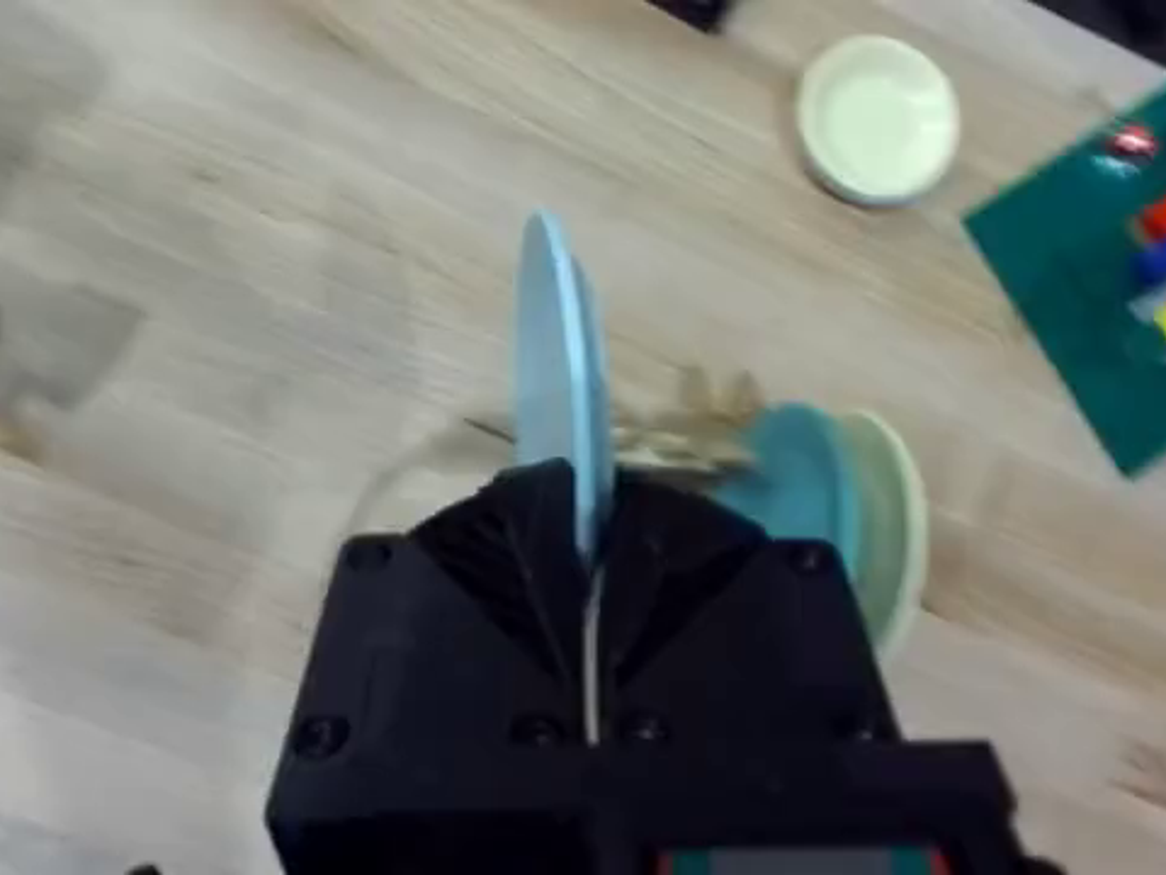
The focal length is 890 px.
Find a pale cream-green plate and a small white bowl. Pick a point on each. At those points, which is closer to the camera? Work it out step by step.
Pale cream-green plate: at (904, 521), depth ≈ 31.5 cm
Small white bowl: at (880, 113), depth ≈ 43.3 cm
Compare the depths: 31.5 < 43.3
Answer: pale cream-green plate
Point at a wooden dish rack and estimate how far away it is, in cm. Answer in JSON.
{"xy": [681, 438], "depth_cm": 41.4}
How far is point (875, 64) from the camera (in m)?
0.431
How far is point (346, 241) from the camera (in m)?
0.410
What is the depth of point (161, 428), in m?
0.394
